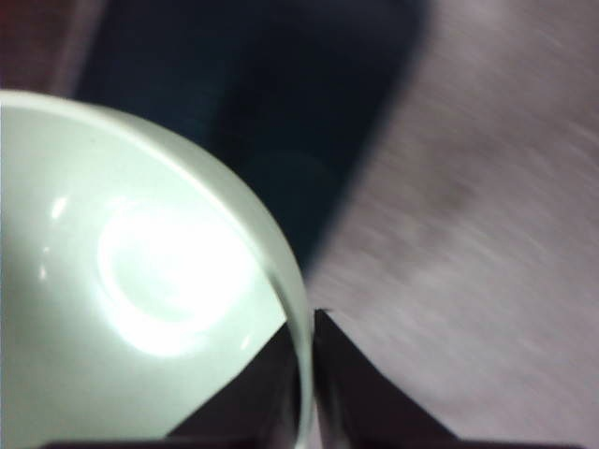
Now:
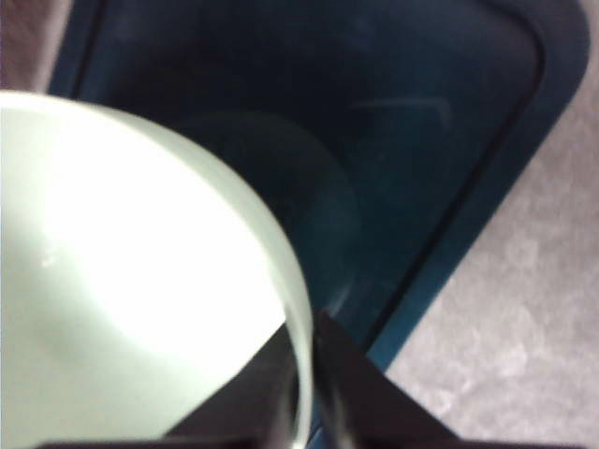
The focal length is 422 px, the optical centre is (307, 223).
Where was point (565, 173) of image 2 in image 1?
[433, 95]
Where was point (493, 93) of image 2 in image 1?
[386, 44]
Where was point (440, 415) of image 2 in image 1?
[366, 272]
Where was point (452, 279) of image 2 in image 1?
[369, 170]
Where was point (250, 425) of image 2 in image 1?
on the gripper
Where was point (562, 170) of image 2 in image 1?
[431, 93]
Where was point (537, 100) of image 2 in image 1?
[411, 47]
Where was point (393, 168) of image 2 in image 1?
[327, 95]
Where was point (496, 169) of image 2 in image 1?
[390, 92]
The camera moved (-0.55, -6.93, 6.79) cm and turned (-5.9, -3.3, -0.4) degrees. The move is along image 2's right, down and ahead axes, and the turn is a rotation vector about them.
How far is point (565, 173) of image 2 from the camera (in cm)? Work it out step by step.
In image 1: (433, 95)
Lens distortion: small
Corrected for the turn = (433, 95) rotated by (5.9, 3.3, 0.4) degrees = (467, 44)
Shift in y = 44 - 173 = -129 px
Pixels from centre = 44 - 223 = -179 px
Depth = (focal length × move down - pixels from centre × move ahead) / shift = (422 × (-6.93) - (-179) × 6.79) / (-129) = (-2924.46 - (-1215.41)) / (-129) = -1709.05 / (-129) = 13.2 cm
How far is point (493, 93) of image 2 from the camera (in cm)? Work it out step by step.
In image 1: (386, 44)
Lens distortion: small
Corrected for the turn = (386, 44) rotated by (5.9, 3.3, 0.4) degrees = (418, -12)
Shift in y = -12 - 93 = -105 px
Pixels from centre = -12 - 223 = -235 px
Depth = (focal length × move down - pixels from centre × move ahead) / shift = (422 × (-6.93) - (-235) × 6.79) / (-105) = (-2924.46 - (-1595.65)) / (-105) = -1328.81 / (-105) = 12.7 cm
